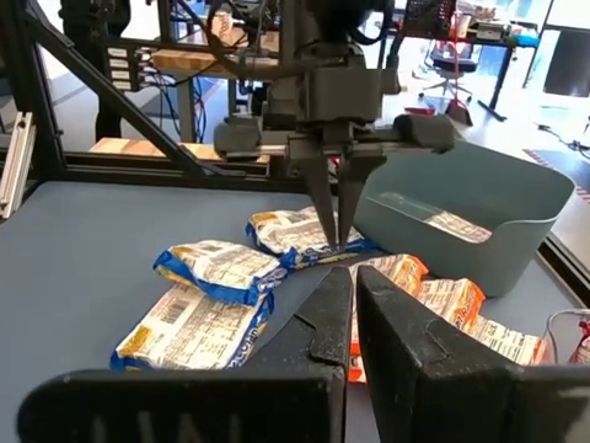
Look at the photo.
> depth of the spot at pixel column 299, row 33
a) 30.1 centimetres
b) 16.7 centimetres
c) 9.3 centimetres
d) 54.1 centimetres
a
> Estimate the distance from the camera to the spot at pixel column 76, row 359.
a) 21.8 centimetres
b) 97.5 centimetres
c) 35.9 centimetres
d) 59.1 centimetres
c
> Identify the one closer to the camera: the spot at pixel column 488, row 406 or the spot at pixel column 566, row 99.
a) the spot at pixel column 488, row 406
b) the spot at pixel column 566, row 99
a
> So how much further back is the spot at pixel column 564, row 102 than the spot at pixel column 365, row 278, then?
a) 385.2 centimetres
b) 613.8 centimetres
a
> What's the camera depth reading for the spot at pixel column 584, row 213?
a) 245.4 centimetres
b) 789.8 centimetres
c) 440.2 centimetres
a
